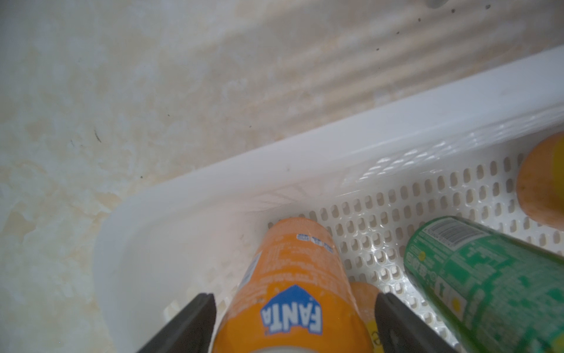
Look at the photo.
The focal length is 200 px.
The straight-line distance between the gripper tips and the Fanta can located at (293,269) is 0.020 meters.
